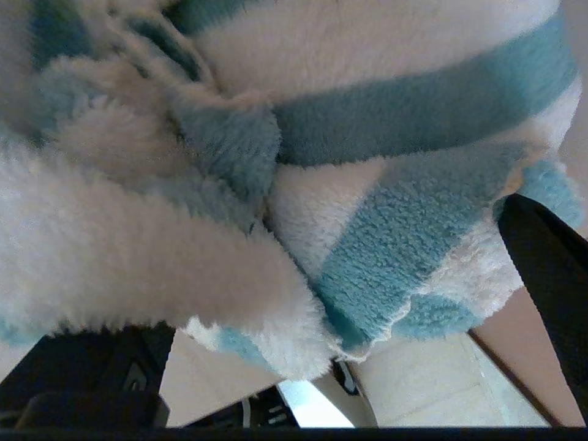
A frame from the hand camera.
Prompt: Could you estimate how far the wad at pixel x=310, y=184 is from the camera? Answer in a sentence.
Response: The wad at pixel x=310, y=184 sits 10.7 cm from the camera.

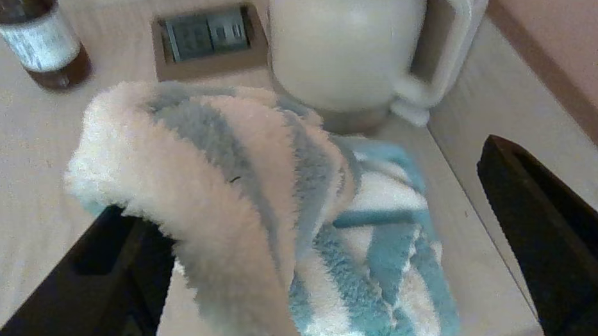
Prompt: Could you estimate how far pixel x=357, y=328 is from the camera? Answer in a sentence.
Response: Pixel x=357, y=328 sits 27.6 cm from the camera.

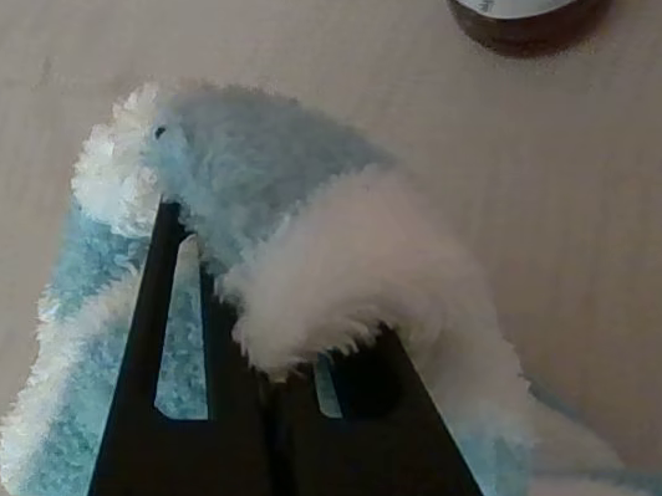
Prompt: Could you estimate how far pixel x=29, y=284 is from the camera? Answer in a sentence.
Response: Pixel x=29, y=284 sits 40.1 cm from the camera.

